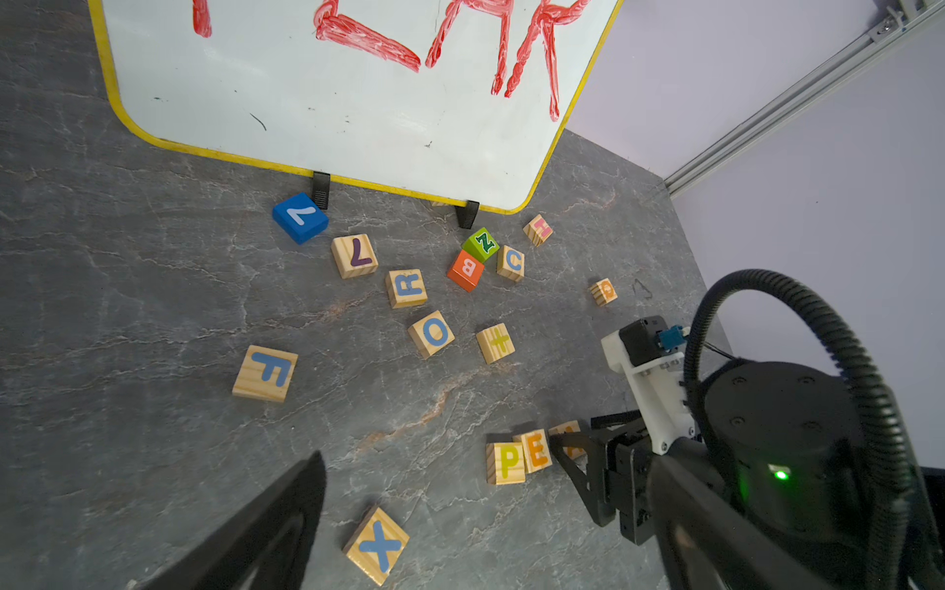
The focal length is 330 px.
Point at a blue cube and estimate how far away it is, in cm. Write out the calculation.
Location: (297, 214)
Edges: (285, 230), (314, 204)
Size in pixels = √((314 - 285)² + (230 - 204)²) = 39 px
Actual size ≈ 3.1 cm
Distance from the camera = focal length × actual size / size in pixels = 330 × 3.1 / 39 = 26.2 cm
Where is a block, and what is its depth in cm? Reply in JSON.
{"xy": [267, 369], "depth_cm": 22.3}
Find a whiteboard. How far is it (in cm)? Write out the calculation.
Location: (264, 93)
Edges: (113, 106), (570, 106)
Size in pixels = 570 - 113 = 457 px
Actual size ≈ 36.4 cm
Distance from the camera = focal length × actual size / size in pixels = 330 × 36.4 / 457 = 26.3 cm
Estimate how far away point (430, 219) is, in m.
0.366
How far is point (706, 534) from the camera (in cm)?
6.9
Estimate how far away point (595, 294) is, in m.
0.463
